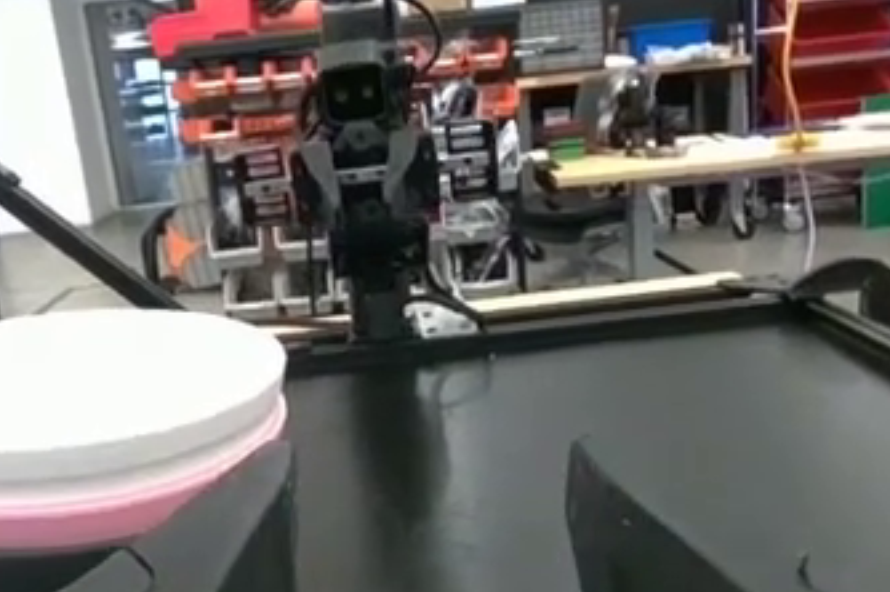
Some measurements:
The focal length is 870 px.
How far forward, along the gripper's axis, is the pink bowl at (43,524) from the tips of the jaws, in meters?
=> 0.112 m
To get the tool pointing straight at the pink bowl, which way do I go and by how much, in meters?
=> Left: 0.097 m, down: 0.083 m
